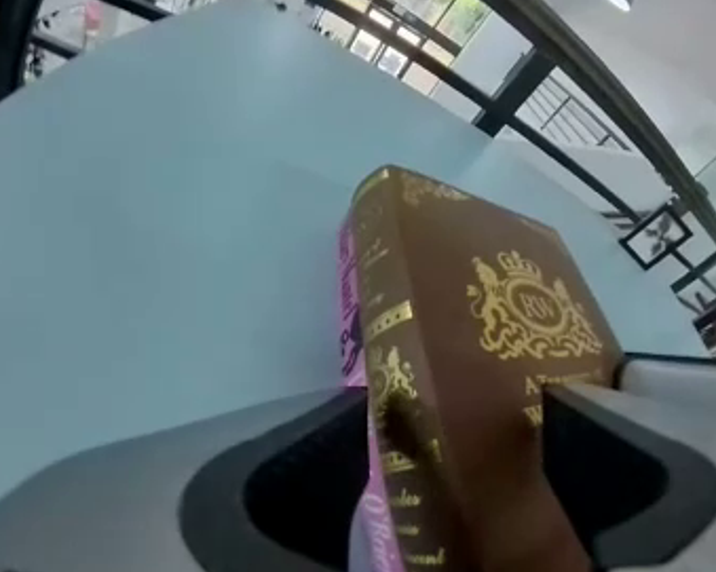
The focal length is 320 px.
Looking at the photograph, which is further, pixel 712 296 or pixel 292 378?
pixel 712 296

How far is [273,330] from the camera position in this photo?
16.4 cm

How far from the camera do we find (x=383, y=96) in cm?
40.6

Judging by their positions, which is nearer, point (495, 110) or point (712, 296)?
point (495, 110)

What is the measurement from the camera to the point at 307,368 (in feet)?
0.523

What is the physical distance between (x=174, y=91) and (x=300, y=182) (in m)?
0.137

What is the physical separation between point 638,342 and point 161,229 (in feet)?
1.817

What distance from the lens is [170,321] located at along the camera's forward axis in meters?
0.149

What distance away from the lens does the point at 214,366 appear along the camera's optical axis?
0.145 meters

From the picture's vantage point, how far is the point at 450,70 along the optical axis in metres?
0.559

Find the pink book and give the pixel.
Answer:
(355, 321)

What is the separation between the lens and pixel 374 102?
37.9 cm

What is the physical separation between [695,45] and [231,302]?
5.291 metres

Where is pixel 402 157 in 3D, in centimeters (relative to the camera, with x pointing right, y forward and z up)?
(4.4, 32.8, 14.1)

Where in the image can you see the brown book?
(484,406)

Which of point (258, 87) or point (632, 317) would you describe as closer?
point (258, 87)

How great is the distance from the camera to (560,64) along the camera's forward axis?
18.48 inches

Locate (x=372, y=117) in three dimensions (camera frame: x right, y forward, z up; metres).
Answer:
(0.010, 0.352, 0.202)
